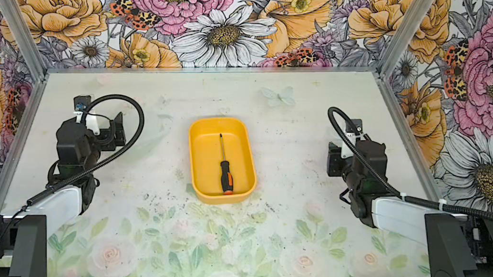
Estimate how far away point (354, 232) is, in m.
0.89
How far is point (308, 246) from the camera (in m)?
0.87
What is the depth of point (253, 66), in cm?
128.3
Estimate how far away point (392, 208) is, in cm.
62.4
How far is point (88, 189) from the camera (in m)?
0.69
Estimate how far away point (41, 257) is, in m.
0.47
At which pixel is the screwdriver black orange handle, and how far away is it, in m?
(227, 184), 0.930 m
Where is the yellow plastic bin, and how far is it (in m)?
(207, 151), 1.044 m
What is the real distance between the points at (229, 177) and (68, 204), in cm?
44.6
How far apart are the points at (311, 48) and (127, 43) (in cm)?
61.4
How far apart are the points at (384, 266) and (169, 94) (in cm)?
74.5
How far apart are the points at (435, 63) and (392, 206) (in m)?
0.60
